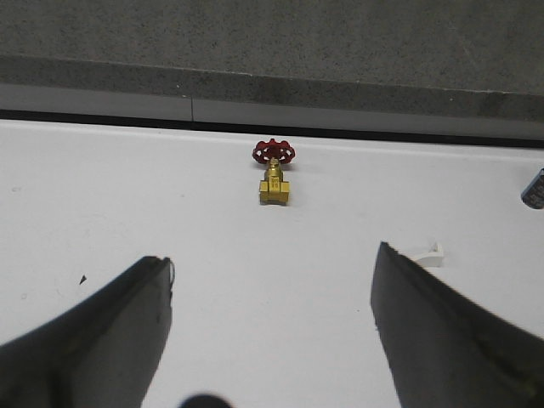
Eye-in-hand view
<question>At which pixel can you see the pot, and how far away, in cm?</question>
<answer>This image doesn't seem to have a pot in it.</answer>
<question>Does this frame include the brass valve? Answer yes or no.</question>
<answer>Yes.</answer>
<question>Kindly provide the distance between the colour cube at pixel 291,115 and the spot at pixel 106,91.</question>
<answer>I can't see the colour cube here.</answer>
